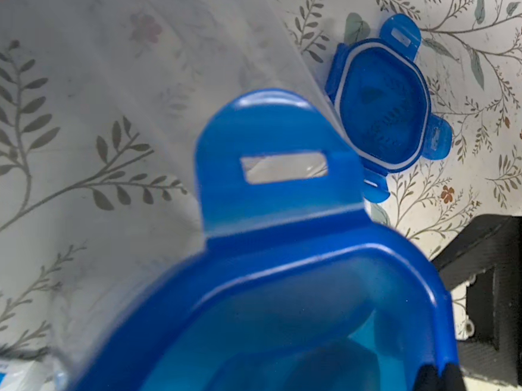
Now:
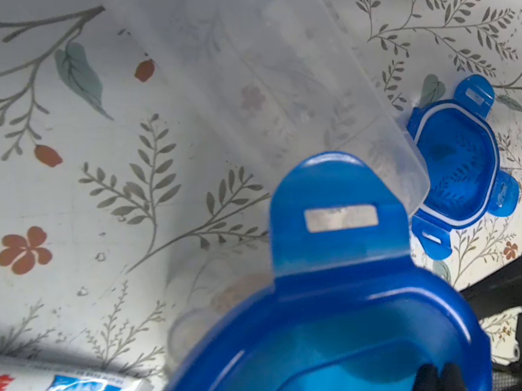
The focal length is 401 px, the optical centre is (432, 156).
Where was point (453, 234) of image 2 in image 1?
[390, 178]
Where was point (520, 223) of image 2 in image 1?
[455, 167]
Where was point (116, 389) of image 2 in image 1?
out of view
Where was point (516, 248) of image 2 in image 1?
[453, 192]
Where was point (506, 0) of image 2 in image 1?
out of view
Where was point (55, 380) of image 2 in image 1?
out of view
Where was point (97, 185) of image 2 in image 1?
out of view
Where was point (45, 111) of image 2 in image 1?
out of view
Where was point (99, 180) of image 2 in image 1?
out of view
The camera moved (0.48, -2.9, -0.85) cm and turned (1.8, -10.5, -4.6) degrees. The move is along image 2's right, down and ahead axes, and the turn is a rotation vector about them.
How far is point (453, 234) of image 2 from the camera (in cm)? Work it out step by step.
Same point in image 1: (390, 178)
Lens distortion: small, but non-square pixels can throw off triangulation
Depth ≈ 28.9 cm
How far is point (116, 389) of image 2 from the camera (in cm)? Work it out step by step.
Same point in image 1: out of view, so can't triangulate
Depth ≈ 17.1 cm
